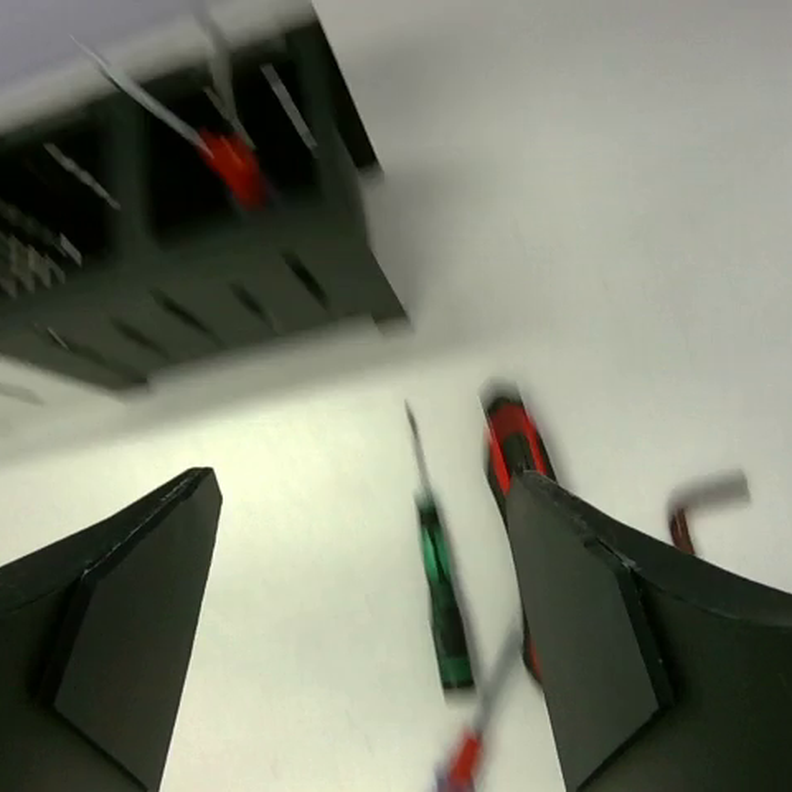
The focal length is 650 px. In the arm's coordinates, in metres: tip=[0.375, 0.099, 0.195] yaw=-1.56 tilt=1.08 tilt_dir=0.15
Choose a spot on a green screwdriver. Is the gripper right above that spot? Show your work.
Green screwdriver: pixel (443, 604)
Where the gripper would land: (461, 508)
Gap right in the image ~ -0.011 m
Gap up in the image ~ -0.048 m
Image right, in the arm's axes = (cos(yaw), sin(yaw)) = (cos(-1.56), sin(-1.56)) = (0.011, -1.000)
Image up, in the arm's axes = (-sin(yaw), cos(yaw)) = (1.000, 0.011)
Move = gap right * image right + gap up * image up = -0.011 * (0.011, -1.000) + (-0.048) * (1.000, 0.011) = (-0.048, 0.010) m
Target = tip + move = (0.375, 0.099) + (-0.048, 0.010) = (0.327, 0.109) m
Length of the move = sqrt((-0.048)**2 + 0.010**2) = 0.049 m
Lined up (within 0.02 m)? 0.049 >= 0.02, so no
